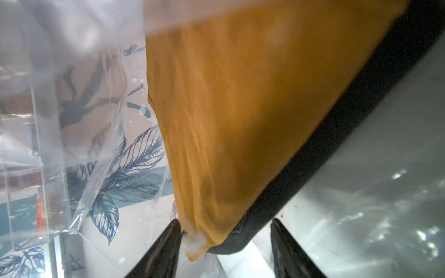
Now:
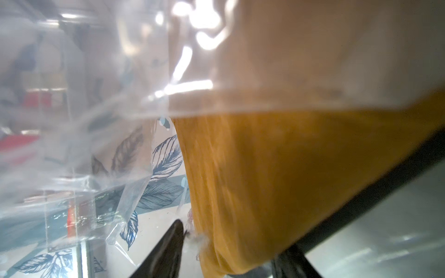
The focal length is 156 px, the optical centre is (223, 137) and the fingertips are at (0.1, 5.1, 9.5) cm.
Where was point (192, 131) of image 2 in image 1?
[172, 110]
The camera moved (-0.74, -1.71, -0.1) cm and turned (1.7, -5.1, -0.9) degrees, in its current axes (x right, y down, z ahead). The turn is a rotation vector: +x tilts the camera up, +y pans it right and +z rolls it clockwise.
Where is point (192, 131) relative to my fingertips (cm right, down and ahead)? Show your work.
Match in image 1: (172, 110)
Lens distortion: small
With the camera's turn undone = (172, 110) rotated by (-1.7, 5.1, 0.9) degrees = (188, 115)
Parallax in y = 115 − 131 = -16 px
Pixels from centre = 115 − 137 = -22 px
Depth = (focal length × move down − pixels from centre × move ahead) ÷ parallax = (156 × (-1.71) − (-22) × (-0.1)) ÷ (-16) = (-266.76 − 2.2) ÷ (-16) = -268.96 ÷ (-16) = 16.8 cm
Right of the camera = (x − centre x) × depth ÷ focal length = (192 − 223) × 16.8 ÷ 156 = -3.3 cm
Down from the camera = (y − centre y) × depth ÷ focal length = (131 − 137) × 16.8 ÷ 156 = -0.6 cm
Offset = (right, down, depth) − fingertips = (-3.3, -0.6, 16.8) − (0.1, 5.1, 9.5) = (-3.4, -5.7, 7.3) cm
Would closing now pinch that exact spot? no
